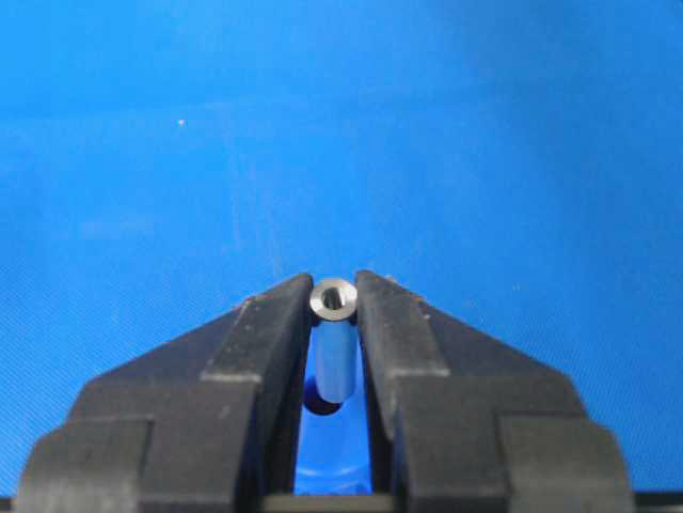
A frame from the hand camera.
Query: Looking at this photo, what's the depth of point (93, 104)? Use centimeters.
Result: I'd estimate 31.9 centimeters.
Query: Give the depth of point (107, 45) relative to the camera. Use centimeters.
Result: I'd say 34.1 centimeters.
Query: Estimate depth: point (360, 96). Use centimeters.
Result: 33.3 centimeters.
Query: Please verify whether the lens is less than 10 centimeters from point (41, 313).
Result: No.
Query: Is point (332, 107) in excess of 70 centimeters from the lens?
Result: No.
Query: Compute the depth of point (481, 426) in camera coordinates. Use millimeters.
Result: Estimated at 78 millimeters.
